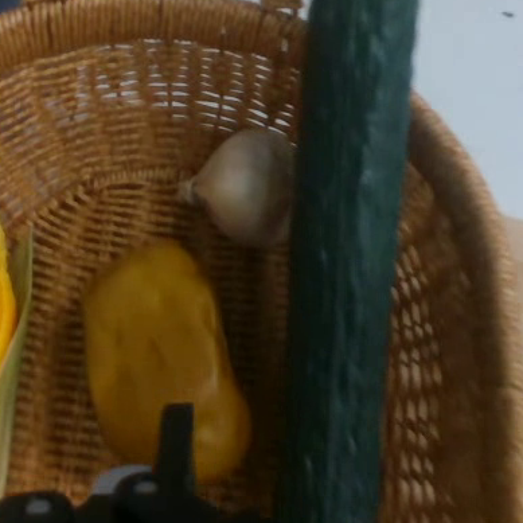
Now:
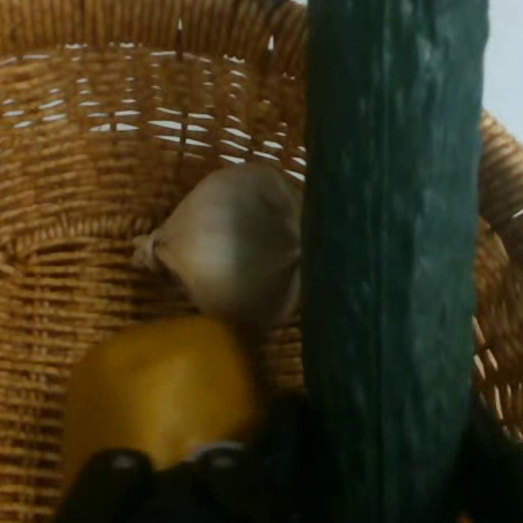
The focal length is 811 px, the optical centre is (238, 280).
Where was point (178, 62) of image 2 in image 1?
[220, 57]
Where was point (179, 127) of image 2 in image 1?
[216, 106]
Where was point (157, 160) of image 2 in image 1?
[199, 130]
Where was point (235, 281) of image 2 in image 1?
[248, 206]
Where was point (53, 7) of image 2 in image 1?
[140, 11]
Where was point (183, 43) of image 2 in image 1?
[225, 43]
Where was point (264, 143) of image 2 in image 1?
[275, 121]
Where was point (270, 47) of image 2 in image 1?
[284, 49]
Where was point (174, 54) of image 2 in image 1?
[218, 51]
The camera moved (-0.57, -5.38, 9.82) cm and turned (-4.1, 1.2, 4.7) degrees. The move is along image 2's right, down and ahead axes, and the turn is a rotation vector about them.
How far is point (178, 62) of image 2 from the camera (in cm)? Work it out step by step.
In image 1: (220, 57)
Lens distortion: small
Corrected for the turn = (220, 57) rotated by (4.1, -1.2, -4.7) degrees = (181, -4)
Parallax in y = -4 − 62 = -66 px
Pixels from centre = -4 − 280 = -284 px
Depth = (focal length × move down − pixels from centre × move ahead) / parallax = (811 × (-5.38) − (-284) × 9.82) / (-66) = (-4363.18 − (-2788.88)) / (-66) = -1574.3 / (-66) = 23.9 cm
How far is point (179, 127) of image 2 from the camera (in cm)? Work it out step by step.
In image 1: (216, 106)
Lens distortion: small
Corrected for the turn = (216, 106) rotated by (4.1, -1.2, -4.7) degrees = (182, 47)
Parallax in y = 47 − 127 = -80 px
Pixels from centre = 47 − 280 = -233 px
Depth = (focal length × move down − pixels from centre × move ahead) / parallax = (811 × (-5.38) − (-233) × 9.82) / (-80) = (-4363.18 − (-2288.06)) / (-80) = -2075.12 / (-80) = 25.9 cm
